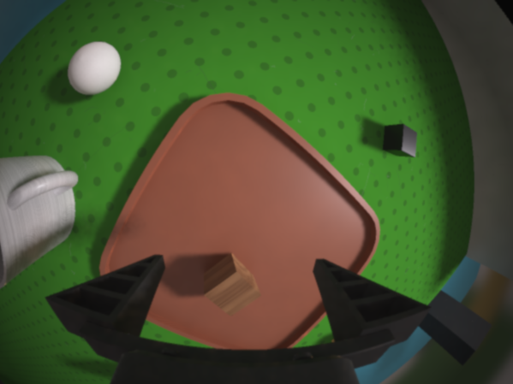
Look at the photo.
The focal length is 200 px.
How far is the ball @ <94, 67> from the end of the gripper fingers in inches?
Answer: 6.1
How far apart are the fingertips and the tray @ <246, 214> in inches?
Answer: 2.9
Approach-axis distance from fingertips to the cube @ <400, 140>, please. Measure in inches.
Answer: 3.4
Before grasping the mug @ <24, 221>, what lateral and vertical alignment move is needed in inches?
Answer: left 5.4 / up 0.9
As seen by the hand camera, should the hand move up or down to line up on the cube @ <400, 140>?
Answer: up
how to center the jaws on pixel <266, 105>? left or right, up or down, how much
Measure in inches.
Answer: right 0.8 / up 3.3
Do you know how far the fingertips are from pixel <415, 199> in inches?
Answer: 10.3
